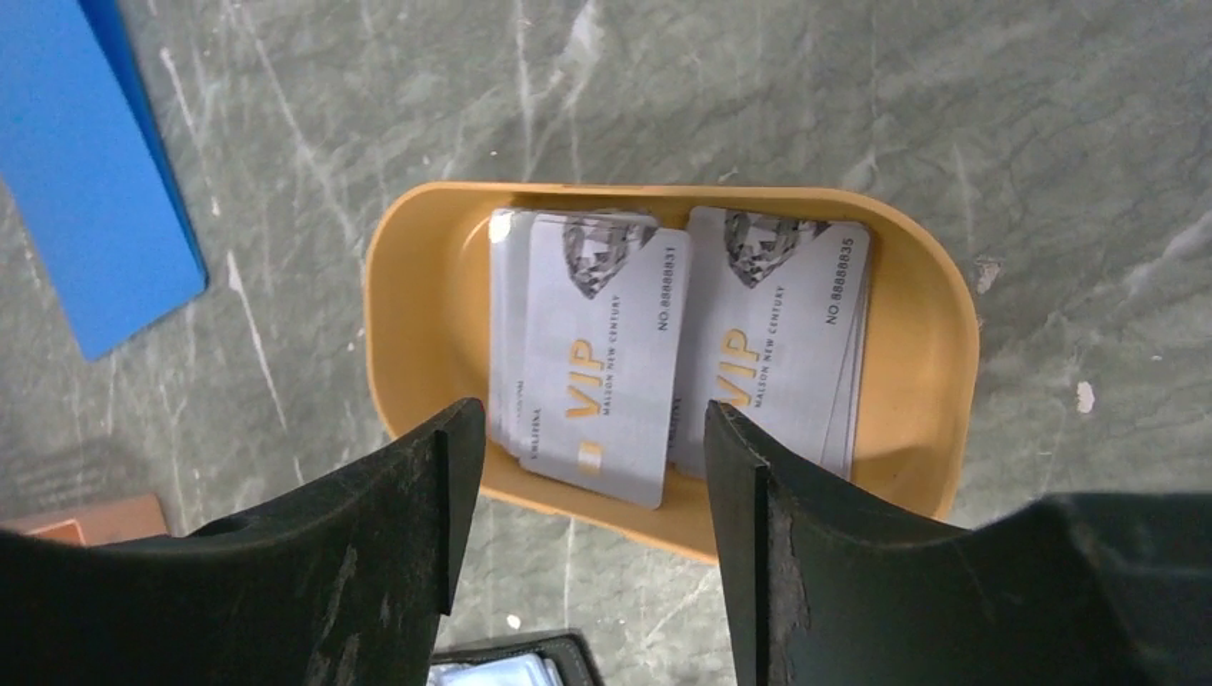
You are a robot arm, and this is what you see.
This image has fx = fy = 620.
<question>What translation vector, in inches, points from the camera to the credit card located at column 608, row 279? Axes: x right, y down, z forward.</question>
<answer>(-0.1, -0.7, 7.5)</answer>
